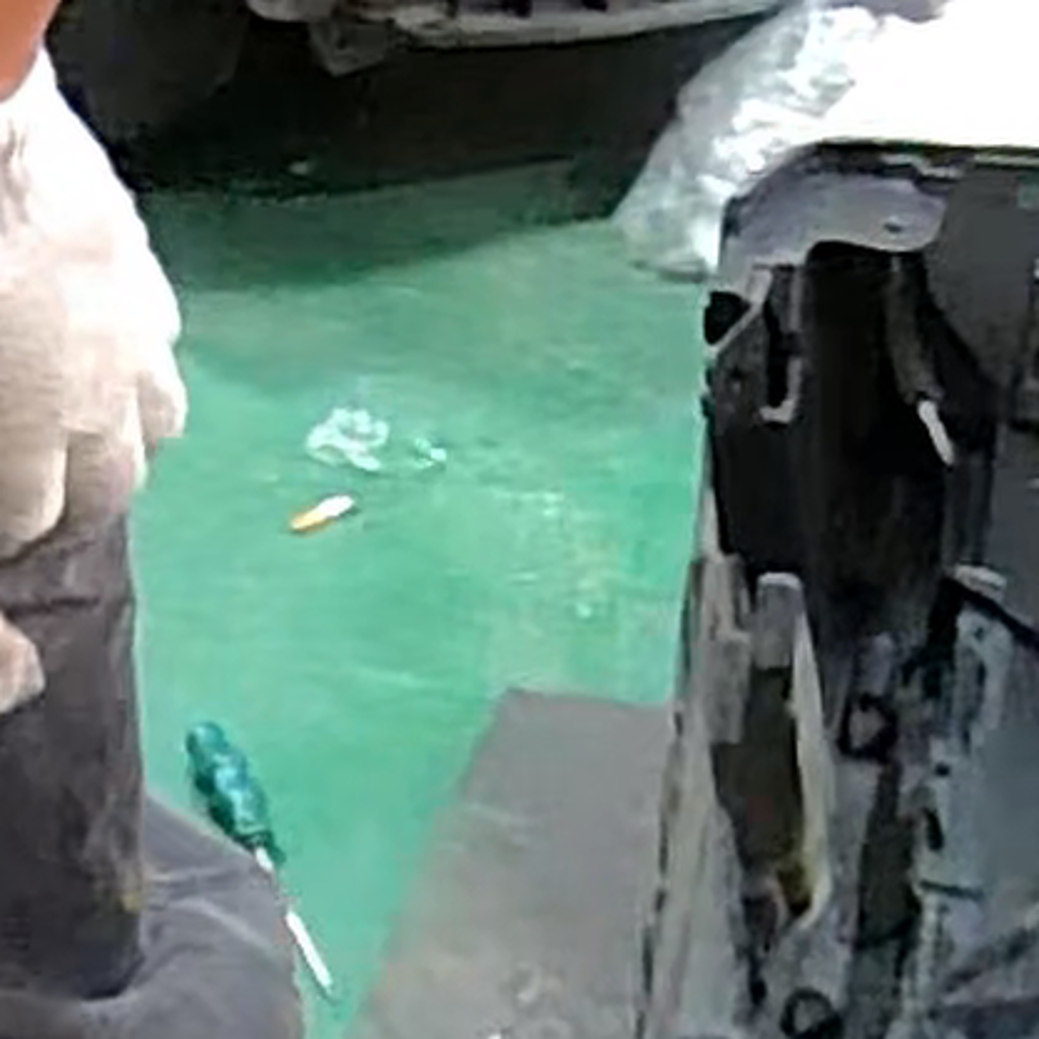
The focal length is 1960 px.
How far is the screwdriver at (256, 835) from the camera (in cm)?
100.3
